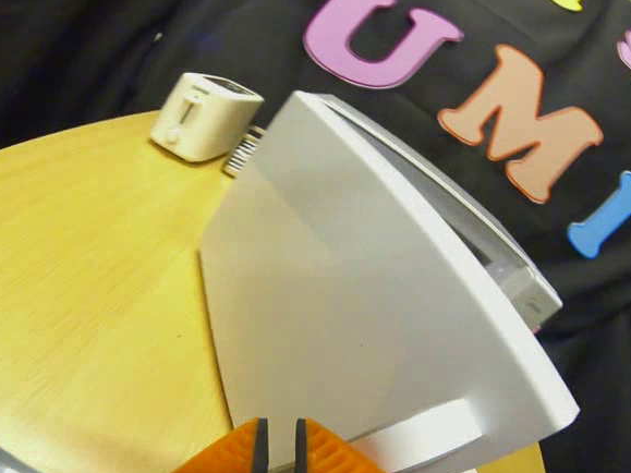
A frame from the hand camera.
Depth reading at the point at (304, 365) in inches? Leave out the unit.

8.0

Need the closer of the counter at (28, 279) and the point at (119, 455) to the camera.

point at (119, 455)

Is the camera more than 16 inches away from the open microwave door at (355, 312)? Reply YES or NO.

NO

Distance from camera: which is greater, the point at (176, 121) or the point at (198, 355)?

point at (176, 121)

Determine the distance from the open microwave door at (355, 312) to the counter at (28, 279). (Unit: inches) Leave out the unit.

11.4

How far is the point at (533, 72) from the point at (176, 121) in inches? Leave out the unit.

29.8

